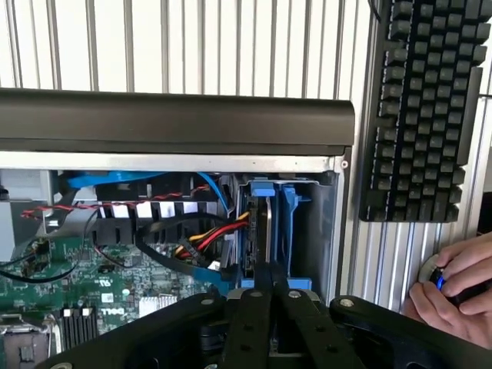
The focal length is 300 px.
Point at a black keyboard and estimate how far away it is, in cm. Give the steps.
Location: (427, 78)
Opposite edges: (372, 104), (474, 115)
Size in the image = sqrt((474 - 372)^2 + (115 - 104)^2) = 103 px
True size ≈ 12.2 cm
Distance from the camera = focal length * true size / size in the image = 300 * 12.2 / 103 = 35.5 cm
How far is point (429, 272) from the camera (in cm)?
41.0
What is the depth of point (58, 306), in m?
0.36
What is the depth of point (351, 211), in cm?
39.4
